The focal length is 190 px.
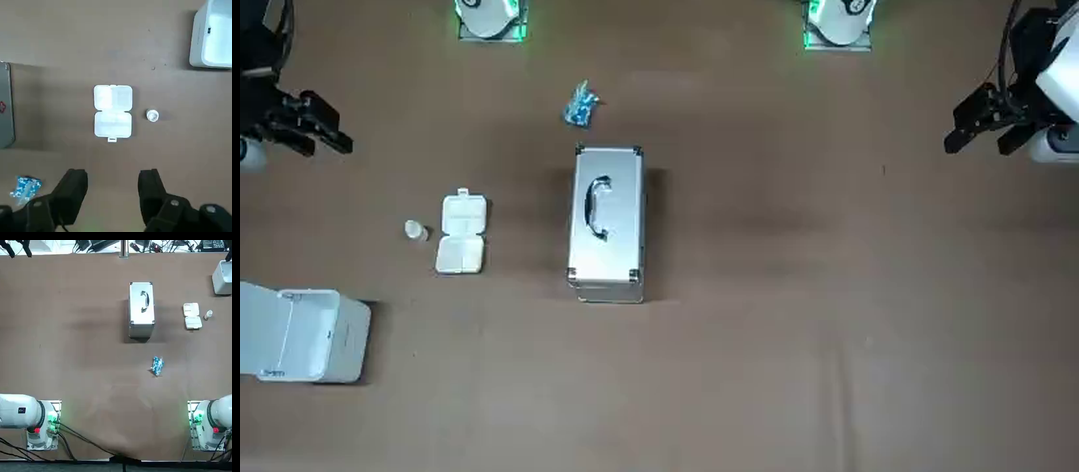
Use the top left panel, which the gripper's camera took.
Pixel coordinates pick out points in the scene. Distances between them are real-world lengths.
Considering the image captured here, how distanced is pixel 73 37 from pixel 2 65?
0.21 meters

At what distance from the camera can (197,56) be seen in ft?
1.44

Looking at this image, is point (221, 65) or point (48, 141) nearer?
point (221, 65)

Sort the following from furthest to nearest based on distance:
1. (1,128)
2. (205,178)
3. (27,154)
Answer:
(27,154) > (205,178) > (1,128)

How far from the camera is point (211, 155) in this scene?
1.861 ft

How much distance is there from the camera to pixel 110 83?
1.803 ft

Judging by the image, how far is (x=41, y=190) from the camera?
0.65m

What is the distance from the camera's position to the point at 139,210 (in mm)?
624

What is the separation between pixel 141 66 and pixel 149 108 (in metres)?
0.12

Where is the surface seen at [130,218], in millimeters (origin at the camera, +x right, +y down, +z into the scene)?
(50, 357, 642)

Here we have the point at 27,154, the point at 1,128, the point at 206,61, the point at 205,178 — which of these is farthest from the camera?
the point at 27,154

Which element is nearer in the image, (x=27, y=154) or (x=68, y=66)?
(x=68, y=66)

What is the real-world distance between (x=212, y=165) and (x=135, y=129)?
269mm

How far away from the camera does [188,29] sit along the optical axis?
1.635 feet

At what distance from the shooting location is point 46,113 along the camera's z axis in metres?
0.59

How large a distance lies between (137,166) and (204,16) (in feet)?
1.47

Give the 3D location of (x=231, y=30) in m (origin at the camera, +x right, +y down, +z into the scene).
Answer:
(0.309, -0.229, 0.482)

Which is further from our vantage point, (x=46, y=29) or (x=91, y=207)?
(x=91, y=207)

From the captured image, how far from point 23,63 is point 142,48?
13.80 inches

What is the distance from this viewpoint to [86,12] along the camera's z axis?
0.51 metres

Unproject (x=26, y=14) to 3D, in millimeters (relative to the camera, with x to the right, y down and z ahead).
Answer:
(-247, -281, 529)

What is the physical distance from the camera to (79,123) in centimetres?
58.4

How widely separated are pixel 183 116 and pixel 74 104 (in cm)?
32.8
